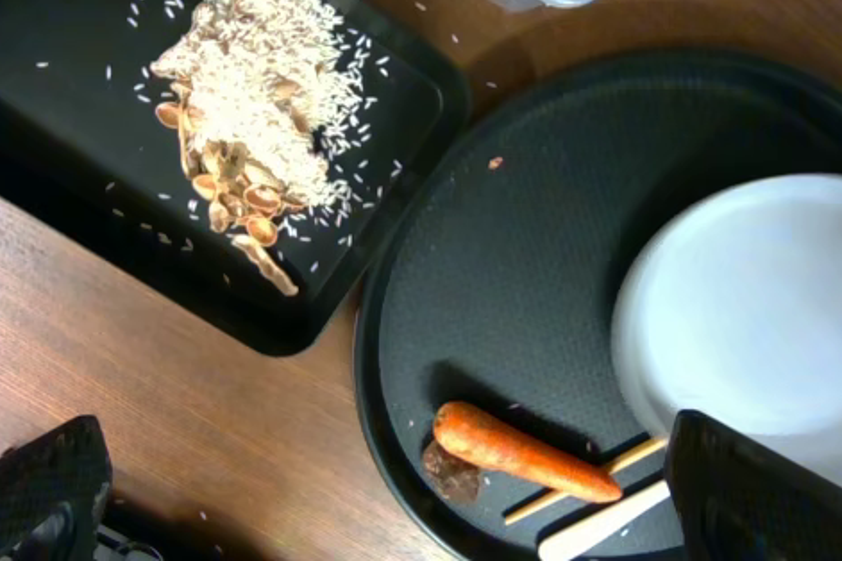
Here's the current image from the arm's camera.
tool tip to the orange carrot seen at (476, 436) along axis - 19.5 centimetres
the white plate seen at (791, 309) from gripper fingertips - 35.6 centimetres
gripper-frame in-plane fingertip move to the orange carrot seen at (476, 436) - Right 5.0 centimetres / down 19.2 centimetres
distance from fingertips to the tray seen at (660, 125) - 30.5 centimetres
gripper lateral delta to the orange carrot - Right 5.0 centimetres
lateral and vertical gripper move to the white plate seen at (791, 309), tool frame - Right 24.4 centimetres / down 12.2 centimetres
